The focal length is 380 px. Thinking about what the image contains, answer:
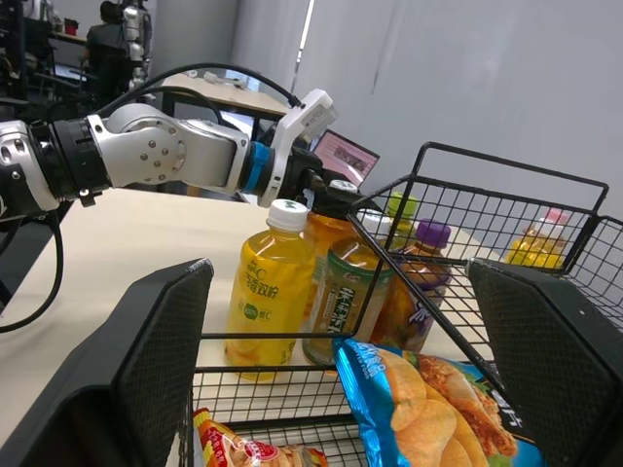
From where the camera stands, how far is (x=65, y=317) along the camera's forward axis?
0.35m

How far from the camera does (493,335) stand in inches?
3.63

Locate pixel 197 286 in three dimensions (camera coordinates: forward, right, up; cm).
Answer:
(8.9, -2.8, -1.2)

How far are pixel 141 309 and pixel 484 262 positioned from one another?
8.1 cm

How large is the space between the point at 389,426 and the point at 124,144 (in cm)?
27.4

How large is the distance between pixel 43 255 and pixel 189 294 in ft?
1.48

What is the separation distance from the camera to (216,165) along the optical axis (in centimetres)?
34.3

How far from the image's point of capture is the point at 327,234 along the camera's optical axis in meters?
0.35

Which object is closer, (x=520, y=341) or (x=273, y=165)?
(x=520, y=341)

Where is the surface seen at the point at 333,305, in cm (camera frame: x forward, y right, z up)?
(34.7, 1.7, -6.3)

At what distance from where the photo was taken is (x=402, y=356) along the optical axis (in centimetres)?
26.5

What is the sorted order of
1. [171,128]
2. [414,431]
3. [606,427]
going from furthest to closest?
1. [171,128]
2. [414,431]
3. [606,427]

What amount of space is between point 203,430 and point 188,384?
176 millimetres

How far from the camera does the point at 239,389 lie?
1.040 feet

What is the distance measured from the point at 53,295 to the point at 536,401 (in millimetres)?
387

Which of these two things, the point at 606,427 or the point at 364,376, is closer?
the point at 606,427

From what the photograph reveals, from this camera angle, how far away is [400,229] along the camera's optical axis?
13.33 inches

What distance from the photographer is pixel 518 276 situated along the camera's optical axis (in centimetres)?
8.1

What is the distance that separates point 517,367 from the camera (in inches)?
3.15

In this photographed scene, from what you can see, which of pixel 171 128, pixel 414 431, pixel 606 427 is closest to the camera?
pixel 606 427

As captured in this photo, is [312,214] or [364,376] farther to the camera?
[312,214]

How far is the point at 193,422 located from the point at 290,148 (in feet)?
0.81

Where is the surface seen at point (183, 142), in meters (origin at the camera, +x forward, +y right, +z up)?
(0.320, -0.111, 0.079)
